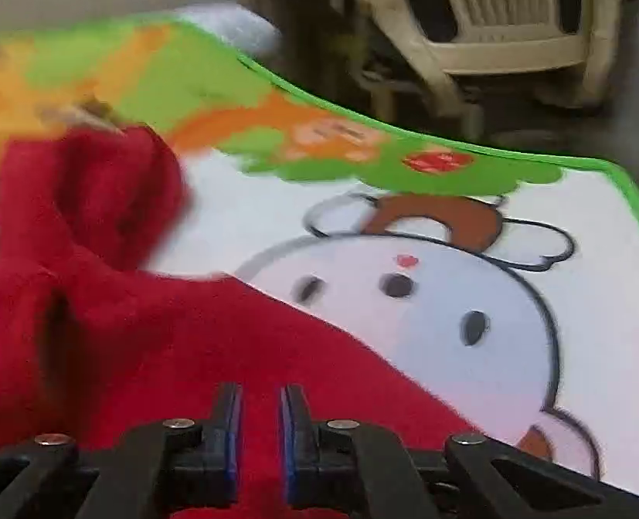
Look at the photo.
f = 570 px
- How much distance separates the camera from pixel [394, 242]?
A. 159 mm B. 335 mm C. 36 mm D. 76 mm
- B
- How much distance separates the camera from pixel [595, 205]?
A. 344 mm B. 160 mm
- A
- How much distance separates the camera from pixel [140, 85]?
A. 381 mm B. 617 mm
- B
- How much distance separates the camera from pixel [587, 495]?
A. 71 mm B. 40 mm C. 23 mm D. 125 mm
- A
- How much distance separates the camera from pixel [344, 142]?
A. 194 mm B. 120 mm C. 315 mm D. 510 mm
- D
